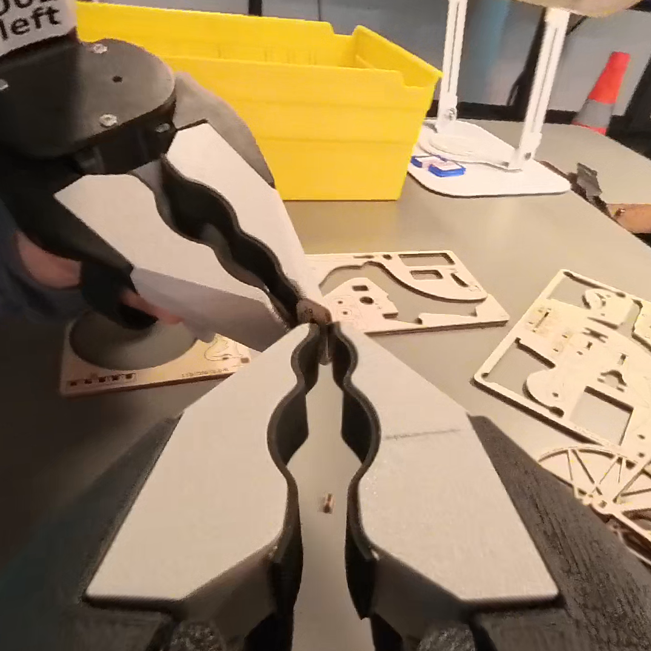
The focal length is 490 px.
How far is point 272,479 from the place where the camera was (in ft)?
0.263

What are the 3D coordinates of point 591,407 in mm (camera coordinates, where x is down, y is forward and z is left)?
(45, 255, -141)

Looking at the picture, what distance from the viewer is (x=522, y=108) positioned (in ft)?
5.137

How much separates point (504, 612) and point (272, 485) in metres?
0.039

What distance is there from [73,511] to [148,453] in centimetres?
1.6

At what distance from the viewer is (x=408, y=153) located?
41.8 cm

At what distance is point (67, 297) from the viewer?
24.1 cm

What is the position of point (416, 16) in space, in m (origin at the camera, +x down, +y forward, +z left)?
(-1.547, 2.632, -0.462)

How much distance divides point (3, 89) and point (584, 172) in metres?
0.530

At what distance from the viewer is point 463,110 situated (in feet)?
4.922

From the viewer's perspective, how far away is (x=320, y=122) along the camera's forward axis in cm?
38.1

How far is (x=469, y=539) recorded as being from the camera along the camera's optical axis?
69 millimetres

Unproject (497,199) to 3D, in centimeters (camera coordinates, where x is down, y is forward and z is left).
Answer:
(-11.7, 47.6, -16.4)

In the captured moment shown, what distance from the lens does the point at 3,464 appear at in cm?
19.4

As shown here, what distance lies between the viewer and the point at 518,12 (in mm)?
2385

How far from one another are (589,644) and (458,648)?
1.6cm
